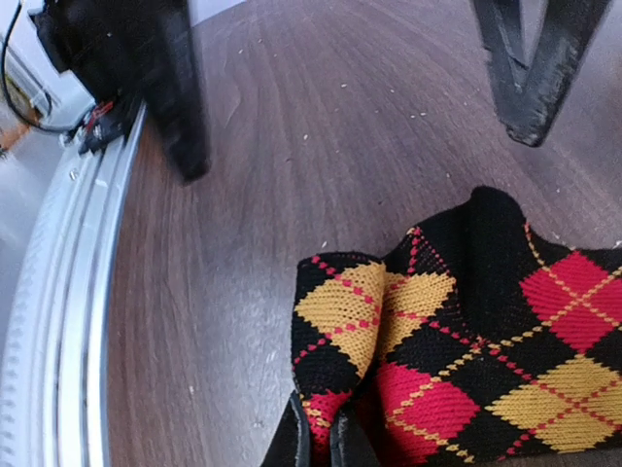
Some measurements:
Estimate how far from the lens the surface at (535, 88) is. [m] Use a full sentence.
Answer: The depth of the surface at (535, 88) is 0.069 m.
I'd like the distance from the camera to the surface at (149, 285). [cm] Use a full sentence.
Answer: Along the camera's viewing axis, the surface at (149, 285) is 15.6 cm out.
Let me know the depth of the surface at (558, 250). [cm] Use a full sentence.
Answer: Along the camera's viewing axis, the surface at (558, 250) is 9.9 cm out.
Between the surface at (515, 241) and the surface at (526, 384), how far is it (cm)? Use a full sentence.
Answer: The direct distance between the surface at (526, 384) and the surface at (515, 241) works out to 4.9 cm.
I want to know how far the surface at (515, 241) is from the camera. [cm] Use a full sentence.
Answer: The camera is separated from the surface at (515, 241) by 10.1 cm.
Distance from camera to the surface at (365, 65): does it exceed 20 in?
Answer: No.
